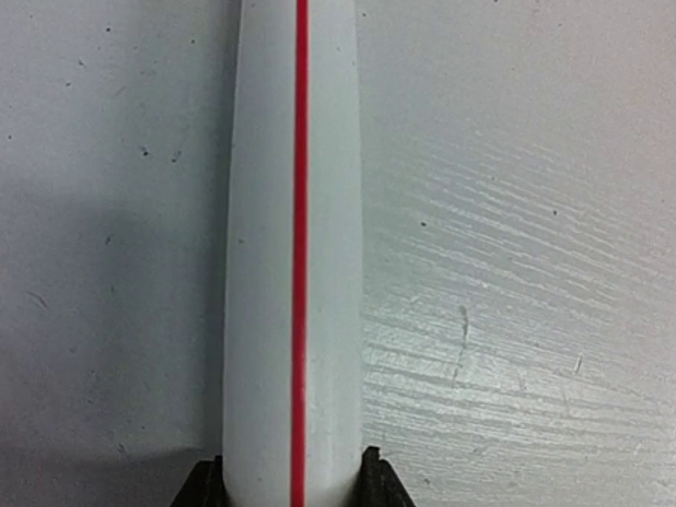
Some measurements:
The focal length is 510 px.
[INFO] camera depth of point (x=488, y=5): 12.8 centimeters
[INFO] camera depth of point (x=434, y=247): 11.3 centimeters
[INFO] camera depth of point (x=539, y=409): 11.1 centimeters
